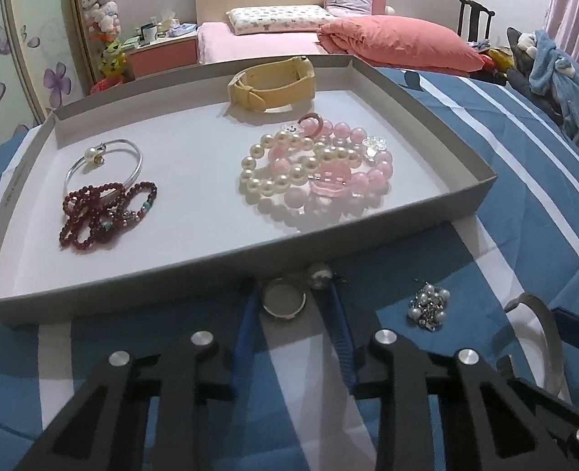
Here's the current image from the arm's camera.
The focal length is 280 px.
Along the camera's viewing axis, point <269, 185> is 15.8 cm out.
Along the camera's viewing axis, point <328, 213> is 15.8 cm out.
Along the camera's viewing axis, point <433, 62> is 91.4 cm out.
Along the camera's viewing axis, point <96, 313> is 11.2 cm out.
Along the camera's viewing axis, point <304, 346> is 11.7 cm out.
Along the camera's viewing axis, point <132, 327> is 11.5 cm out.
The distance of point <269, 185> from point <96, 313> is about 11.9 cm.
